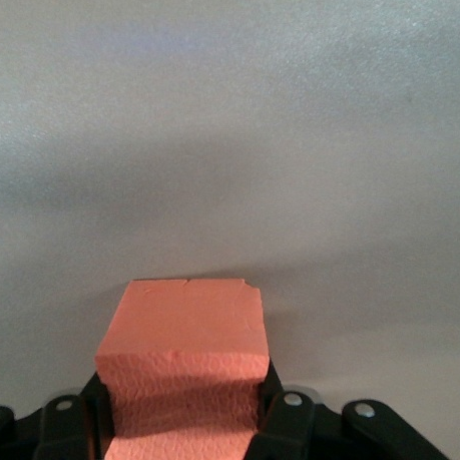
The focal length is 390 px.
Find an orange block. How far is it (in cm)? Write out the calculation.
Pixel: (182, 359)
Endpoints: (96, 369), (267, 369)
Size in the image = 267 − 96 = 171 px
Actual size ≈ 5.4 cm
Distance = focal length × actual size / size in the image = 390 × 5.4 / 171 = 12.3 cm
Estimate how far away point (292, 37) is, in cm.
14.8
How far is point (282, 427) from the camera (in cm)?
10.1
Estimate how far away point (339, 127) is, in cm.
15.8
